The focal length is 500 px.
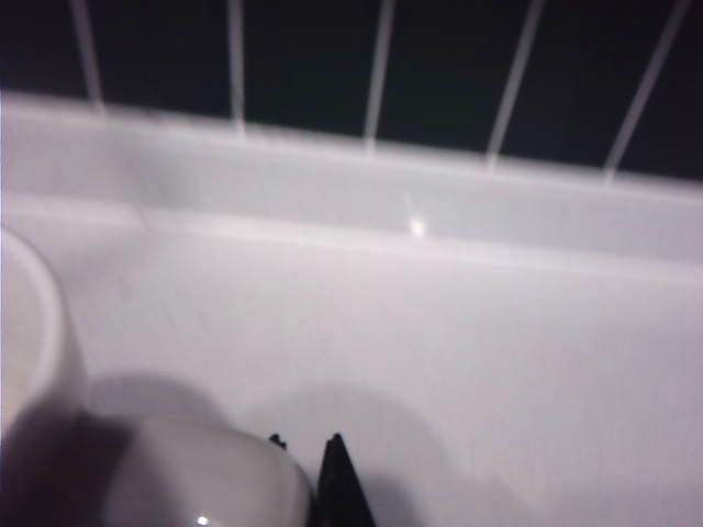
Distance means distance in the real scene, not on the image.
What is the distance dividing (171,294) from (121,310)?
0.025 metres

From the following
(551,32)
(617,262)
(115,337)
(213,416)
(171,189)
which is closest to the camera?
(213,416)

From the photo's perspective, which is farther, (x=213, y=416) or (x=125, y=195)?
(x=125, y=195)

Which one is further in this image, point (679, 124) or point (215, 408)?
point (679, 124)

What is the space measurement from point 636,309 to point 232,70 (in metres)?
0.284

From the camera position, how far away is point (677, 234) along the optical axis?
0.334m

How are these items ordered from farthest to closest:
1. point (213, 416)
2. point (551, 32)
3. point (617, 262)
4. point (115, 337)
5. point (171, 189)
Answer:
point (617, 262), point (171, 189), point (551, 32), point (115, 337), point (213, 416)

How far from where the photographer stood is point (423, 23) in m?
0.263

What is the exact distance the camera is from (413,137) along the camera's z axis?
298 millimetres

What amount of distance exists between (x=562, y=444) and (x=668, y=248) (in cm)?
18.7

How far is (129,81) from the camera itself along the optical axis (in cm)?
27.5

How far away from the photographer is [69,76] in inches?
10.65

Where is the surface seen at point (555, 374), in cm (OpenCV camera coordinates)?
(10.3, 5.9, 26.2)

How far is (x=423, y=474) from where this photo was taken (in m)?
0.205

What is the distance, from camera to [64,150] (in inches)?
11.18

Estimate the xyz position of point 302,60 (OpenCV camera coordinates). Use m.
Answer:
(-0.030, -0.109, 0.272)

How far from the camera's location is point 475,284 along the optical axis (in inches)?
12.41

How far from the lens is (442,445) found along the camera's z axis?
0.218 metres

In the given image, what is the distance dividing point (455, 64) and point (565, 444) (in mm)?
202

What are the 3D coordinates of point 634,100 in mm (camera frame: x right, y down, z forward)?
(160, -94, 291)

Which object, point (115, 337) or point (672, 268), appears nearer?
point (115, 337)

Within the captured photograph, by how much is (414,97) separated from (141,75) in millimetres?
151

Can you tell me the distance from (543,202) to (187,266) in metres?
0.221
